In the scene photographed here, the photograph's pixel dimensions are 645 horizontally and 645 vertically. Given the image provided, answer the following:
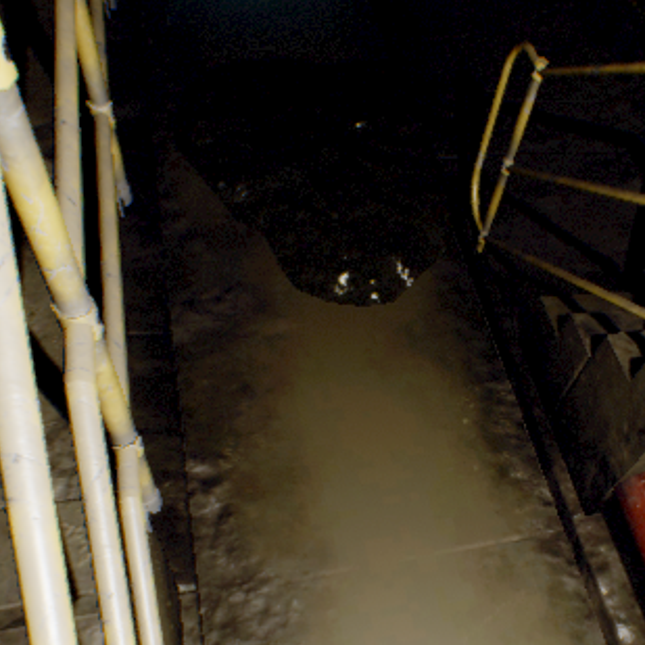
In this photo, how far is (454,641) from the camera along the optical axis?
8.40ft

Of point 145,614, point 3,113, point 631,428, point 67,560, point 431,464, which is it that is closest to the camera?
point 3,113

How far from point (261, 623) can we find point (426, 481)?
0.98 m

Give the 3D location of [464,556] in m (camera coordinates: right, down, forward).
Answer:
(0.63, 1.05, 2.81)

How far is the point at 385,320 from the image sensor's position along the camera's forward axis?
368cm

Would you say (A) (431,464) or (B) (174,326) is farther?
(B) (174,326)

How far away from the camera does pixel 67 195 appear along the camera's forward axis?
5.06ft

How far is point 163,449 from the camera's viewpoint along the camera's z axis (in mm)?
2957

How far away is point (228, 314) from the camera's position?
143 inches

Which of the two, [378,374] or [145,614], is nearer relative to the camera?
[145,614]

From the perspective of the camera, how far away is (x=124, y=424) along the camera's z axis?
161 cm

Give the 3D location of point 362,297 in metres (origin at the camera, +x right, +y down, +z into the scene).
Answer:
(0.24, -0.11, 3.75)

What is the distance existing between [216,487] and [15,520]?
223 cm

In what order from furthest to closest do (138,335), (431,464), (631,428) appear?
(138,335)
(431,464)
(631,428)

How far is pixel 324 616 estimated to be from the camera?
2.62 meters

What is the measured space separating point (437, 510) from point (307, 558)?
63 cm

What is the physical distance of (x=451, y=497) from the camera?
3.00 m

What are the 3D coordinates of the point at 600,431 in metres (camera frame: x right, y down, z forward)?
(1.19, 0.46, 2.69)

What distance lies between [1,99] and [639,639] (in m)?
2.76

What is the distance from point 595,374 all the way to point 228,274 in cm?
201

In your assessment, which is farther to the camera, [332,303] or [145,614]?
[332,303]

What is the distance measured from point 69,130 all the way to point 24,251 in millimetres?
891

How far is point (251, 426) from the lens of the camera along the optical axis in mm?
3199
